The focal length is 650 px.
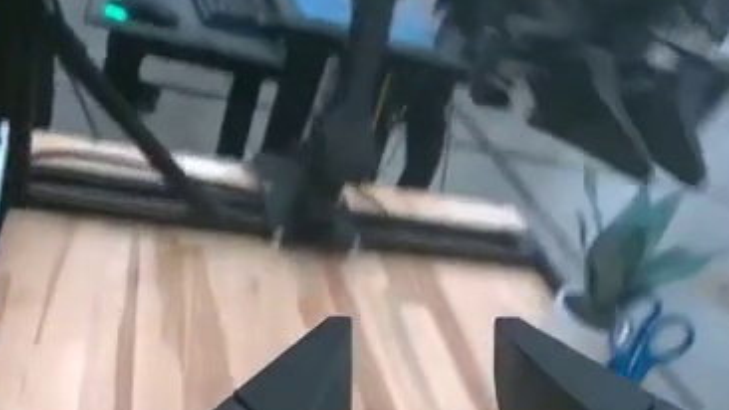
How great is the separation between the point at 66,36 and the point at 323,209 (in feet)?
1.18

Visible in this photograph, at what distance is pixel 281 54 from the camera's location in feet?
4.05

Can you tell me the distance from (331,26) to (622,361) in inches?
32.69

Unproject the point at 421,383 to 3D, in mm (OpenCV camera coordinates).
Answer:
(62, 196, 702)

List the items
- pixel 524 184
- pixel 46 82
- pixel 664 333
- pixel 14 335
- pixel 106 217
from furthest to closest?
pixel 524 184
pixel 106 217
pixel 46 82
pixel 664 333
pixel 14 335

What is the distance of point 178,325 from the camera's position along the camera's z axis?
65.7 centimetres

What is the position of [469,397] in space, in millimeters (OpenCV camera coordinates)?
(115, 213, 708)

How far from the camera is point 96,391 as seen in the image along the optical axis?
55.9 cm

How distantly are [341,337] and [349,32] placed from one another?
0.67m

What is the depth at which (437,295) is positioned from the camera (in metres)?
0.85

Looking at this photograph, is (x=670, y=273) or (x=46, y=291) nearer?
(x=46, y=291)

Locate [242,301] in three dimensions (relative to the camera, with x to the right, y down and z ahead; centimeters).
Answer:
(-13.7, 10.8, 71.8)

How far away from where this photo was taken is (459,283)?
0.89 meters

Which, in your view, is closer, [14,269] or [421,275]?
[14,269]

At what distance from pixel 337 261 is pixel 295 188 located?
0.11 meters

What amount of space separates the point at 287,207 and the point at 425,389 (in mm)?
294

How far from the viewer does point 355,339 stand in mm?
727

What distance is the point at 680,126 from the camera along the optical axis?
1.249ft

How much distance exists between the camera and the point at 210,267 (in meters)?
0.75

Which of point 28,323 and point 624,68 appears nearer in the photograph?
point 624,68

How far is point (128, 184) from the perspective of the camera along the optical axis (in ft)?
2.63

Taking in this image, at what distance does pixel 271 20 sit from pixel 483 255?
615 mm

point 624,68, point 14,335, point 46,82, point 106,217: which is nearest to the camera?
point 624,68
